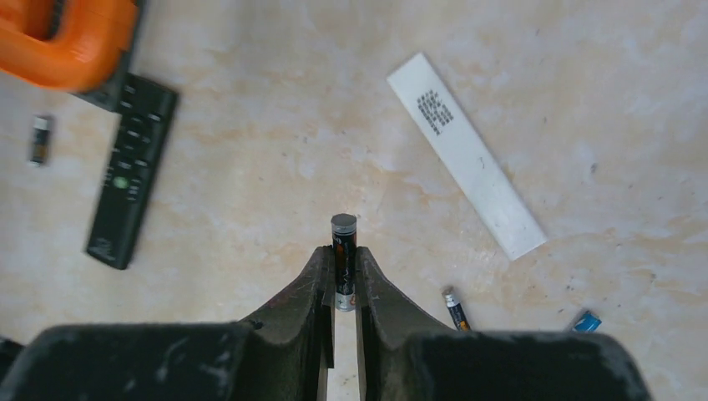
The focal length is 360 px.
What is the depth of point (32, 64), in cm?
25.4
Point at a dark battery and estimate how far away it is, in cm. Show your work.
Position in the image: (42, 121)
Endpoints: (37, 166), (43, 116)
Size in pixels = √((43 - 37)² + (166 - 116)²) = 50 px
Real size ≈ 4.2 cm
Distance from the camera = focal length · real size / size in pixels = 360 · 4.2 / 50 = 30.2 cm
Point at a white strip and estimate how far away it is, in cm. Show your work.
Position in the image: (417, 83)
Endpoints: (403, 65), (530, 250)
Size in pixels = √((530 - 403)² + (250 - 65)²) = 224 px
Real size ≈ 15.1 cm
Distance from the camera = focal length · real size / size in pixels = 360 · 15.1 / 224 = 24.3 cm
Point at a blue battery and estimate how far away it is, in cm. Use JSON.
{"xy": [589, 322], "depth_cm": 24.3}
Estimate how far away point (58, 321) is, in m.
0.327
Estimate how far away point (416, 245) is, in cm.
26.0
